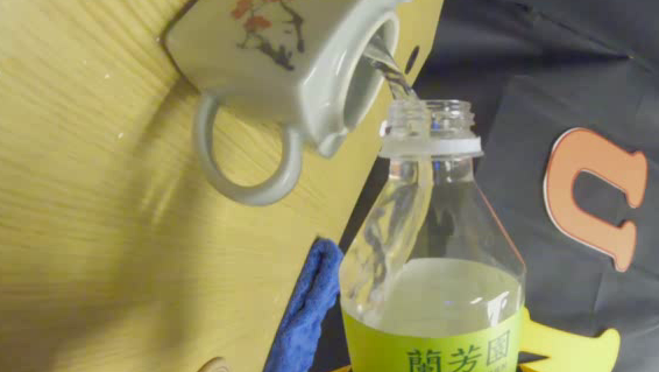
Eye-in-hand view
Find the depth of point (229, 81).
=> Roughly 10.3cm from the viewpoint.
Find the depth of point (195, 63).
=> Roughly 10.6cm from the viewpoint.
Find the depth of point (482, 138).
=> Roughly 68.6cm from the viewpoint.
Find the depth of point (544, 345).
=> Roughly 54.8cm from the viewpoint.
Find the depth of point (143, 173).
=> Roughly 13.1cm from the viewpoint.
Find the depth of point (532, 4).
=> Roughly 69.0cm from the viewpoint.
